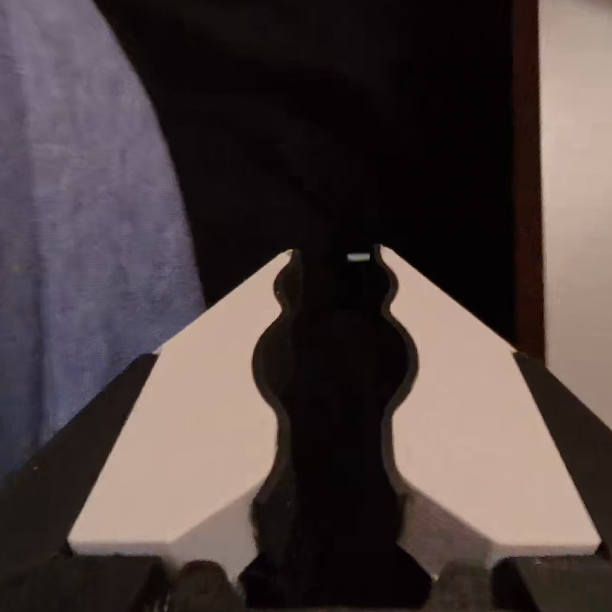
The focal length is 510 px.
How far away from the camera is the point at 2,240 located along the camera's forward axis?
14.3 cm

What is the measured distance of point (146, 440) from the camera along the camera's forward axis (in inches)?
3.06

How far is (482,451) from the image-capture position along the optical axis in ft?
0.242

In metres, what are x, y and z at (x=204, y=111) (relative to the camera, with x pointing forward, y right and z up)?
(0.187, -0.036, 0.071)

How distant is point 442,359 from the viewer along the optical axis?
91 mm

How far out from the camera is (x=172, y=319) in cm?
16.3

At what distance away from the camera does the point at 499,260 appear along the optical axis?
0.160 metres

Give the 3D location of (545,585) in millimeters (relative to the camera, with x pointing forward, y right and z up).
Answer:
(58, 28, -32)

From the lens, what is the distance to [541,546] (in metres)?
0.061

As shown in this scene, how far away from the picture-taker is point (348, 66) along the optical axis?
7.18 inches

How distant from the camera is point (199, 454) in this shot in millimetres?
75
